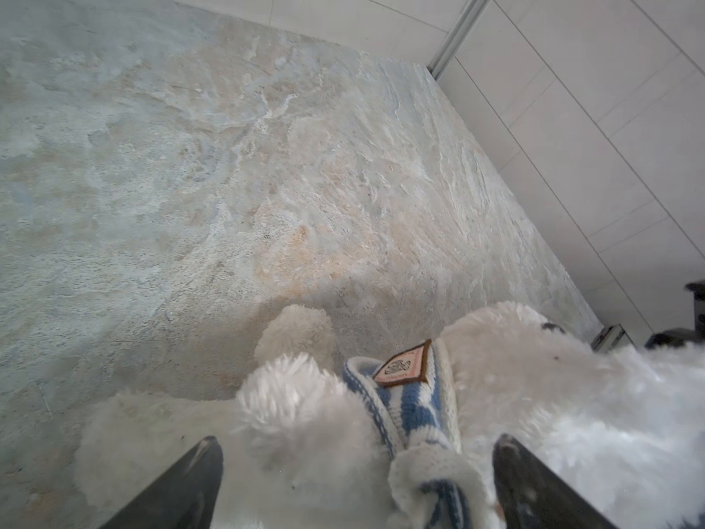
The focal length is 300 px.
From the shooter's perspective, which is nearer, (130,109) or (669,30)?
(130,109)

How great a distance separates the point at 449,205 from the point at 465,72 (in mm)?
448

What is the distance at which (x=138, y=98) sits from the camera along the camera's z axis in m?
0.340

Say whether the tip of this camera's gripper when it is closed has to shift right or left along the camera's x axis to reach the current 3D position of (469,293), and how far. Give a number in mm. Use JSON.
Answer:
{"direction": "right", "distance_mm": 176}

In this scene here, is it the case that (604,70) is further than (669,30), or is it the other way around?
(604,70)

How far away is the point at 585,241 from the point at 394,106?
1.612ft

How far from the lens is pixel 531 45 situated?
0.658 meters

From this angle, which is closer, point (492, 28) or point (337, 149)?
point (337, 149)

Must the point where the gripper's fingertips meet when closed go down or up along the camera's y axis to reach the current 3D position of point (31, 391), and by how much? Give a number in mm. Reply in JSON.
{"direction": "down", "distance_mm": 21}

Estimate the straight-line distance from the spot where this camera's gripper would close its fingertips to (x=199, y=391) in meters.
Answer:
0.190

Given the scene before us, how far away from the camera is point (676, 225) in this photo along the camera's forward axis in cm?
53.2

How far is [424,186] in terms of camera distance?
51.9 cm

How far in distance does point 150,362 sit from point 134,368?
10 millimetres

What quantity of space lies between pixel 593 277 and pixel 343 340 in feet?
2.073

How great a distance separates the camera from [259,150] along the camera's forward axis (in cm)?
38.4

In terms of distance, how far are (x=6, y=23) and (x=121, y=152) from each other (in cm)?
17.1

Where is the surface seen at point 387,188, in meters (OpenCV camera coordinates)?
(0.054, -0.110, 0.469)

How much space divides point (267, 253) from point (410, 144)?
0.375 meters

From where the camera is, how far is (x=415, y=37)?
0.721m

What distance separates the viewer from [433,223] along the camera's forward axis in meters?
0.480

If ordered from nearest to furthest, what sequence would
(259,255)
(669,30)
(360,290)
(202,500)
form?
1. (202,500)
2. (259,255)
3. (360,290)
4. (669,30)

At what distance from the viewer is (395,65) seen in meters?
0.698

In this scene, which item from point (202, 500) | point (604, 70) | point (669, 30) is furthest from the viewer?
point (604, 70)

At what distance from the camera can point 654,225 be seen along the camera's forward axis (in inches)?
21.76

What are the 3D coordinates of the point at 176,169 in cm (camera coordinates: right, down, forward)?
(-18.4, -9.3, 31.8)

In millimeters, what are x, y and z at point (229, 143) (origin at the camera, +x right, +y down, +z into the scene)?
(-148, -135, 367)

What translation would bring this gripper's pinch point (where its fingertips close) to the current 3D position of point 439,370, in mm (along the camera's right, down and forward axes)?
(46, -3, 61)
